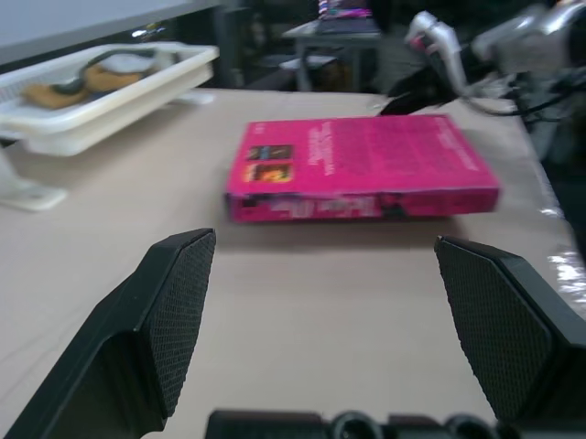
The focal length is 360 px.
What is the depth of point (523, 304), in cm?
6.7
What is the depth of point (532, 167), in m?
0.402
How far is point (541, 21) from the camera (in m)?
0.335
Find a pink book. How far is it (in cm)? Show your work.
Location: (357, 165)
Edge pixels: (230, 172), (485, 164)
Span in the image = sqrt((485 - 230)**2 + (172 - 164)**2) = 255 px
Real span ~ 22.3 cm
Depth = focal length * real span / span in the image = 360 * 22.3 / 255 = 31.5 cm
